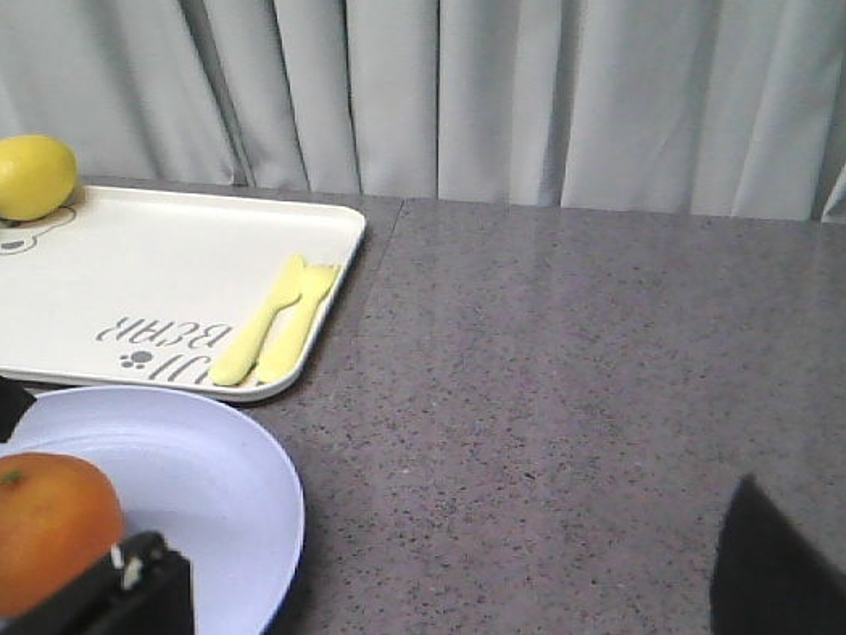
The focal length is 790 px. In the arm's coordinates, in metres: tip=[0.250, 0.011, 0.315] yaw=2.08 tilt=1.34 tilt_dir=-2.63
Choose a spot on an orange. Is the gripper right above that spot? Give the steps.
Orange: pixel (24, 521)
Spot straight below the gripper: below the image
Offset right in the image ≈ -0.173 m
Offset up in the image ≈ 0.158 m
Image right, in the arm's axes = (cos(yaw), sin(yaw)) = (cos(2.08), sin(2.08)) = (-0.487, 0.873)
Image up, in the arm's axes = (-sin(yaw), cos(yaw)) = (-0.873, -0.487)
Move = offset right × image right + offset up × image up = -0.173 × (-0.487, 0.873) + 0.158 × (-0.873, -0.487) = (-0.054, -0.228) m
Goal = tip + move = (0.250, 0.011) + (-0.054, -0.228) = (0.196, -0.217) m
Distance to move = √((-0.054)² + (-0.228)²) = 0.234 m
Lined up (within 0.02 m)? 0.234 ≥ 0.02, so no
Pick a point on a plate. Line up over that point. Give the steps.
Plate: pixel (200, 476)
Spot straight below the gripper: below the image
Offset right in the image ≈ -0.128 m
Offset up in the image ≈ 0.236 m
Image right, in the arm's axes = (cos(yaw), sin(yaw)) = (cos(2.08), sin(2.08)) = (-0.487, 0.873)
Image up, in the arm's axes = (-sin(yaw), cos(yaw)) = (-0.873, -0.487)
Move = offset right × image right + offset up × image up = -0.128 × (-0.487, 0.873) + 0.236 × (-0.873, -0.487) = (-0.144, -0.227) m
Goal = tip + move = (0.250, 0.011) + (-0.144, -0.227) = (0.106, -0.216) m
Distance to move = √((-0.144)² + (-0.227)²) = 0.269 m
Lined up to begin with (within 0.02 m)? 0.269 ≥ 0.02, so no
